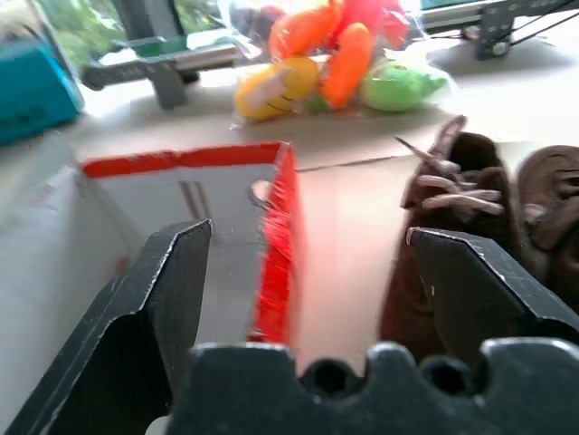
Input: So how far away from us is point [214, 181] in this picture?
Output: 22.2 cm
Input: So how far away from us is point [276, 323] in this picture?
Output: 12.4 cm
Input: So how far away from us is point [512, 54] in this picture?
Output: 47.1 cm
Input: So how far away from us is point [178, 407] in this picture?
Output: 4.5 cm
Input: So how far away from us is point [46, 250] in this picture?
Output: 20.0 cm
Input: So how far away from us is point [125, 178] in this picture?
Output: 22.9 cm
